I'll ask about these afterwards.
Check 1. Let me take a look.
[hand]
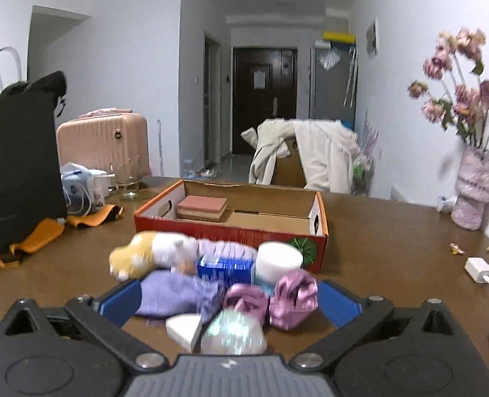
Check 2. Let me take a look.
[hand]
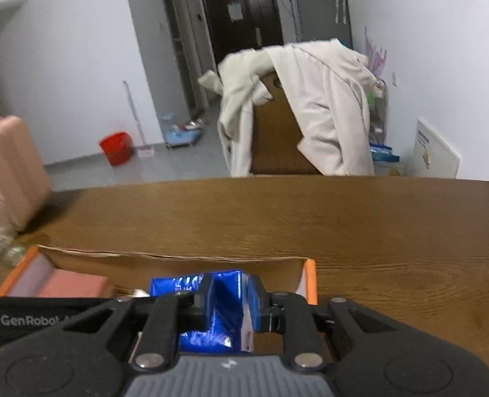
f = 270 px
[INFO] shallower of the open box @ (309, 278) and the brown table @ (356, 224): the open box
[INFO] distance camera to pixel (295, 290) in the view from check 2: 22 cm
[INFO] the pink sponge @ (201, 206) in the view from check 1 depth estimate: 59 cm
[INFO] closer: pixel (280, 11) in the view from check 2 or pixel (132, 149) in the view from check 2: pixel (132, 149) in the view from check 2
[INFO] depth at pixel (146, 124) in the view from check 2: 257 cm
